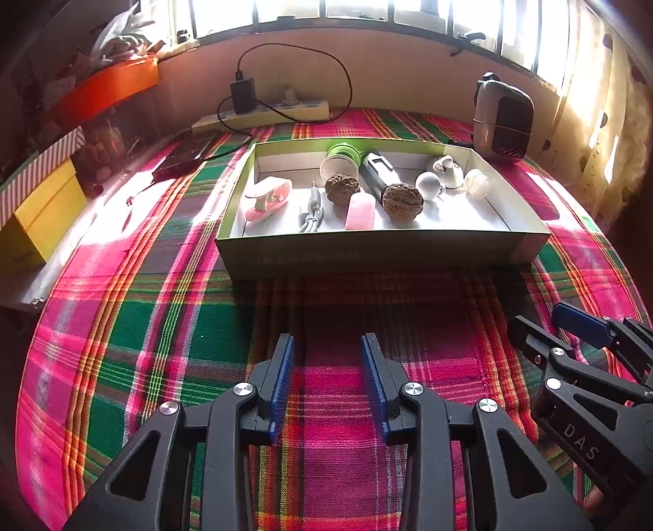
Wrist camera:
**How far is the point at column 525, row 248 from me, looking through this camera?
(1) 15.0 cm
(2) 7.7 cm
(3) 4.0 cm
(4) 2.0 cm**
1

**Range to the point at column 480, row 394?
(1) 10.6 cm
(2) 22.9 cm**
1

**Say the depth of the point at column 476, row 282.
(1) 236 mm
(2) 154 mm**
2

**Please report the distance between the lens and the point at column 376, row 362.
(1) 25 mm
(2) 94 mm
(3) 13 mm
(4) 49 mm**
2

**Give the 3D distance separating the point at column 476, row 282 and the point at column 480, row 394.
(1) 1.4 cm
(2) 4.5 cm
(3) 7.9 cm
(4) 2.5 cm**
3

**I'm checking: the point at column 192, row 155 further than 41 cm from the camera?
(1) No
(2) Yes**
1

